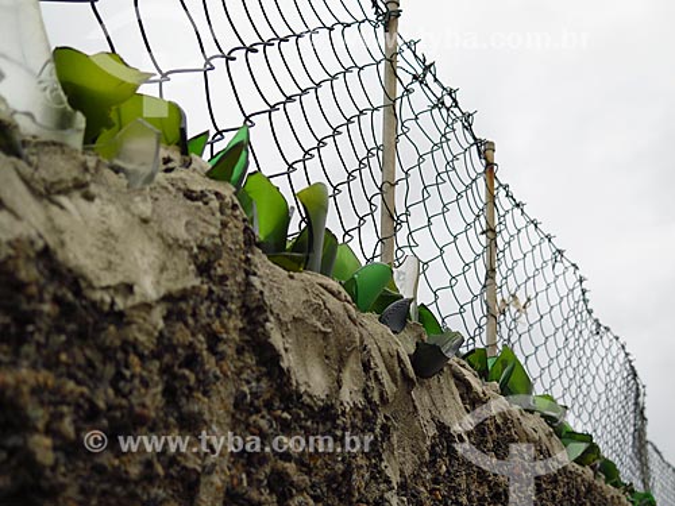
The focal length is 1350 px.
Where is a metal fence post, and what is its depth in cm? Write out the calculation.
Location: (492, 250)
Edges: (489, 142), (492, 355)
Apparent span = sqrt((492 - 489)^2 + (355 - 142)^2) = 213 px
Physical span: about 65.0 cm
Depth = focal length * physical span / apparent span = 1350 * 65.0 / 213 = 412.0 cm
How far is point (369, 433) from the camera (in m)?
2.456
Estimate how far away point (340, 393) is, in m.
2.369
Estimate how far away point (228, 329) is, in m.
2.119
